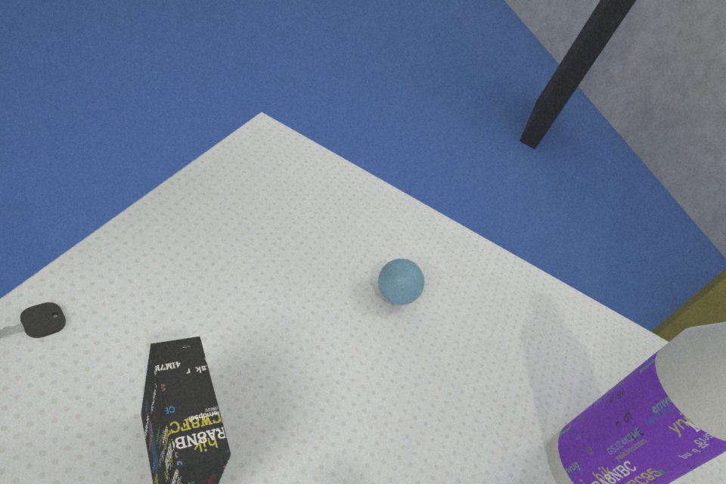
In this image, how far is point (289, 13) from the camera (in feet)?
9.06

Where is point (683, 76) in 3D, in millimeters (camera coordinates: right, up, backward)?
(1591, 825, -2775)

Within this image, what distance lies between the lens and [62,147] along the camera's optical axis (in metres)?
1.64

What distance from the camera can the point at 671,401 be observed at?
333 mm

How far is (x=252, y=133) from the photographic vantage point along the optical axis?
0.58 meters

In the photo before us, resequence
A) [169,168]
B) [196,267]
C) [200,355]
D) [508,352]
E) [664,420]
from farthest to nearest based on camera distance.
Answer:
[169,168], [508,352], [196,267], [664,420], [200,355]

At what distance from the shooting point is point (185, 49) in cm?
222.4

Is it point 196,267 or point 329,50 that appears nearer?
point 196,267

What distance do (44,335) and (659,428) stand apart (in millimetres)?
391

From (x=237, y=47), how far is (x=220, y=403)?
2251 millimetres

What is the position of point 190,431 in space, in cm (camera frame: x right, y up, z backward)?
(-8.3, -9.1, -27.0)

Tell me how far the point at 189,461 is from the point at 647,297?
7.174ft

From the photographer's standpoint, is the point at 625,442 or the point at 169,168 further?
the point at 169,168

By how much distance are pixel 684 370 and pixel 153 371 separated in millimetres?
300

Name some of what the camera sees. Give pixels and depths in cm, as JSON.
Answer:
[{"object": "key", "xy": [38, 321], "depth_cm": 36.4}, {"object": "ball", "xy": [401, 281], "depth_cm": 45.8}]

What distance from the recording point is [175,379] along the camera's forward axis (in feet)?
0.94

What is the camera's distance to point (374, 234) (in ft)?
1.77

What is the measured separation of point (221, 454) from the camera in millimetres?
267
